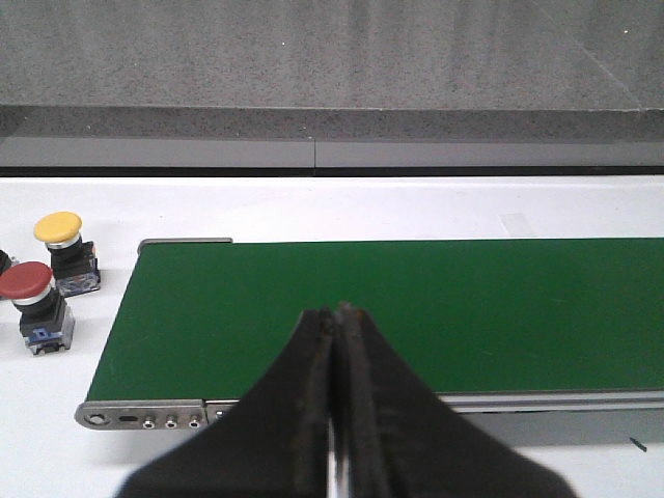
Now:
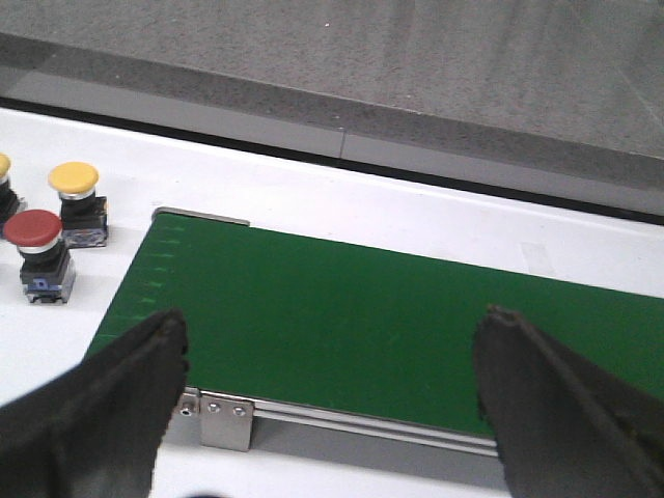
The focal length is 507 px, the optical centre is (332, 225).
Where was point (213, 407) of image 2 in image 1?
[219, 414]
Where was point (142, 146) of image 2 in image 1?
[123, 189]
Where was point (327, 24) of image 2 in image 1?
[283, 43]
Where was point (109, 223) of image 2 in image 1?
[100, 267]
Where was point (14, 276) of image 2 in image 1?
[15, 332]
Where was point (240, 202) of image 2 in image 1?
[224, 225]
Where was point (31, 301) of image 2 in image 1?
[35, 353]
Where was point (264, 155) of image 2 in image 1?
[240, 177]
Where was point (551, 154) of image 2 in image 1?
[515, 126]
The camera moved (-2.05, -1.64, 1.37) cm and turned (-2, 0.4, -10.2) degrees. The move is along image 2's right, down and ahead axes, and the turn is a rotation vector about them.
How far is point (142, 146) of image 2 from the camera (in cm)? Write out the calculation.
Match in image 1: (123, 189)
Lens distortion: small
With the camera's turn undone = (123, 189) rotated by (2, -0.4, 10.2) degrees = (129, 134)
Parallax in x = 129 - 142 = -13 px
Pixels from centre = 129 - 332 = -203 px
Depth = (focal length * move right - pixels from centre * move ahead) / parallax = (507 * (-2.05) - (-203) * 1.37) / (-13) = (-1039.35 - (-278.11)) / (-13) = -761.24 / (-13) = 58.6 cm
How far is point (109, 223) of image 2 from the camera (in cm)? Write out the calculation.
Match in image 1: (100, 267)
Lens distortion: small
With the camera's turn undone = (100, 267) rotated by (2, -0.4, 10.2) degrees = (94, 207)
Parallax in y = 207 - 223 = -16 px
Pixels from centre = 207 - 225 = -18 px
Depth = (focal length * move down - pixels from centre * move ahead) / parallax = (507 * (-1.64) - (-18) * 1.37) / (-16) = (-831.48 - (-24.66)) / (-16) = -806.82 / (-16) = 50.4 cm
